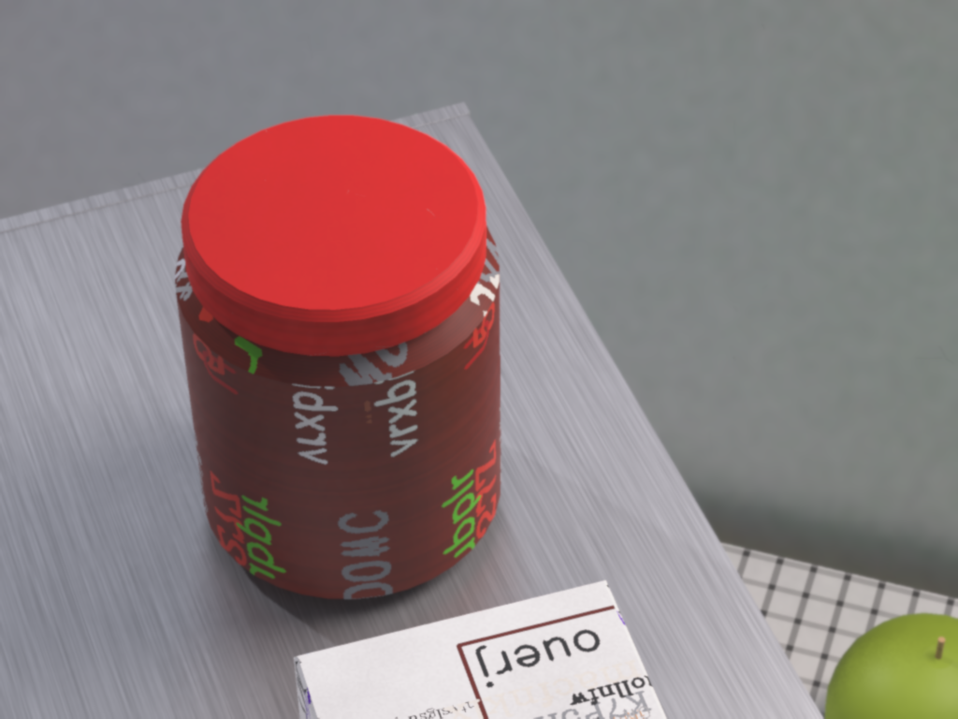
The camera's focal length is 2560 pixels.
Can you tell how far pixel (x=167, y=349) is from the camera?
approx. 28.3 in
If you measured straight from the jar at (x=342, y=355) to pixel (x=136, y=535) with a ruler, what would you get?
approx. 4.4 in
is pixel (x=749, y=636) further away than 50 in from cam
no
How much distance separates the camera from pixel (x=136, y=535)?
approx. 26.4 in
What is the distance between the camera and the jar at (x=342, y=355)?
approx. 23.2 in
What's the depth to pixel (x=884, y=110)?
approx. 35.7 in
